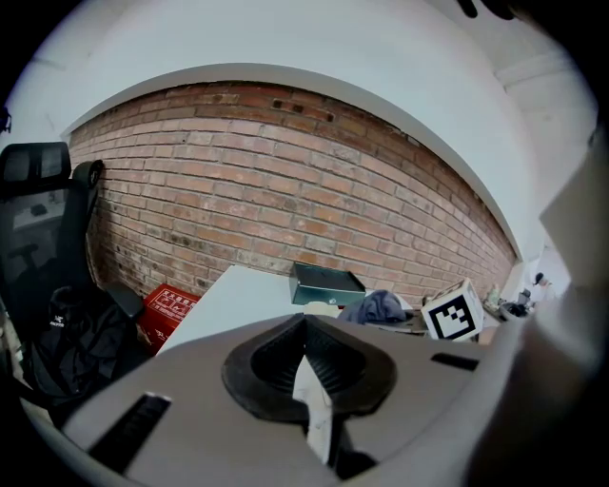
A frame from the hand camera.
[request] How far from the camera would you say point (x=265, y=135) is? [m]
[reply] 0.42 m
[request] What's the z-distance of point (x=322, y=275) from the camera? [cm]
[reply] 50 cm
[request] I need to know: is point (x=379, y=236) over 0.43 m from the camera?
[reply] Yes
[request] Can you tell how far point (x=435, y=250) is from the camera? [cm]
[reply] 60 cm
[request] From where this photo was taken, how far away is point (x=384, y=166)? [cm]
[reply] 48 cm
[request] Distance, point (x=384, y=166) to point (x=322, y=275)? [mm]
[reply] 480 mm
